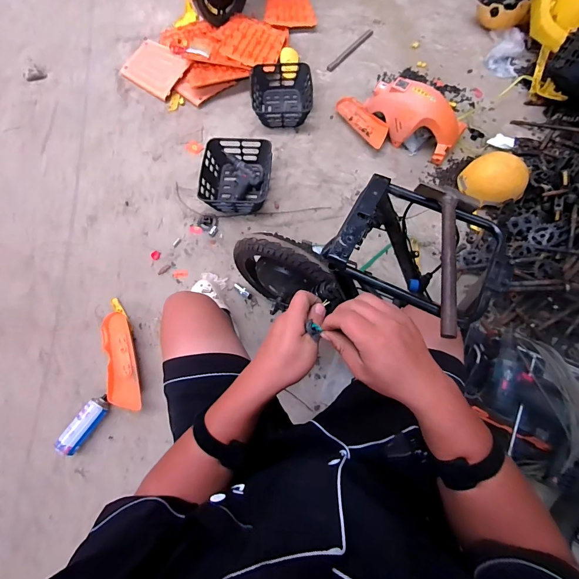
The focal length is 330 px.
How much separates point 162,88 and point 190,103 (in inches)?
7.08

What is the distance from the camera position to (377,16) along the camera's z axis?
7.067ft

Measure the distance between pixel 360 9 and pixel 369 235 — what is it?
1.827 metres

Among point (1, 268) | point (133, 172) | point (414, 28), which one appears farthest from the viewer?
point (414, 28)

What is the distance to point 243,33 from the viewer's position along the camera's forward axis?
6.001 ft

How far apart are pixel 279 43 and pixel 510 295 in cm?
175.8

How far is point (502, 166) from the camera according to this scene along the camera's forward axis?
131.8cm

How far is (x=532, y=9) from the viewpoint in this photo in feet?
5.820

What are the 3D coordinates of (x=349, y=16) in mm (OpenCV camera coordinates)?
(384, -1738, 2112)

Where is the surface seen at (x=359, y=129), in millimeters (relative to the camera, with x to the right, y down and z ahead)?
(345, -793, 1642)

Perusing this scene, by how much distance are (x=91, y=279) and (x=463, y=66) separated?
223.4cm

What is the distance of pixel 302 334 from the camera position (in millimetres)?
405

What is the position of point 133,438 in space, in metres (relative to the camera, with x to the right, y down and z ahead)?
(-0.499, 0.476, 1.060)

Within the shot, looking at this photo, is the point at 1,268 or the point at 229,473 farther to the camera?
the point at 1,268

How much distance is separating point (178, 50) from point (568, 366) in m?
2.217

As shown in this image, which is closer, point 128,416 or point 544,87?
point 128,416

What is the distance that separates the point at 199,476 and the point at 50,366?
3.421 feet

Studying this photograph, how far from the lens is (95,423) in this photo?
1.060 m

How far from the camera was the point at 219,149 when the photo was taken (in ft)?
4.859

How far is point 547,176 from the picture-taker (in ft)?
4.556

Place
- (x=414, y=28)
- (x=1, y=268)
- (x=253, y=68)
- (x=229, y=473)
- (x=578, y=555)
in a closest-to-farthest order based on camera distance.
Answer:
(x=229, y=473) → (x=578, y=555) → (x=1, y=268) → (x=253, y=68) → (x=414, y=28)

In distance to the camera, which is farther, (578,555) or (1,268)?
(1,268)

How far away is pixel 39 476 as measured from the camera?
40.46 inches
